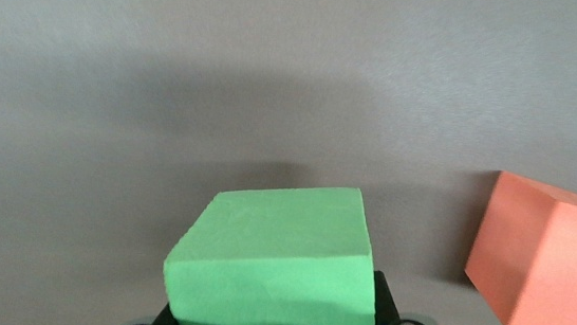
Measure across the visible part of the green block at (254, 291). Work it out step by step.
True span ≈ 5.9 cm
Opposite edges: (168, 294), (373, 288)
Span in the image = √((373 - 168)² + (294 - 288)²) = 205 px
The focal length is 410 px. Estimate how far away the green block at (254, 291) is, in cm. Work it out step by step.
Distance from the camera = focal length × true span / span in the image = 410 × 5.9 / 205 = 11.8 cm
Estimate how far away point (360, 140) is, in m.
0.225
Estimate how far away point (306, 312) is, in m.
0.116
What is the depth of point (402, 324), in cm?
11.4
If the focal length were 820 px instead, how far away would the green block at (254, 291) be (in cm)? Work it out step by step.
Distance from the camera = focal length × true span / span in the image = 820 × 5.9 / 205 = 23.6 cm
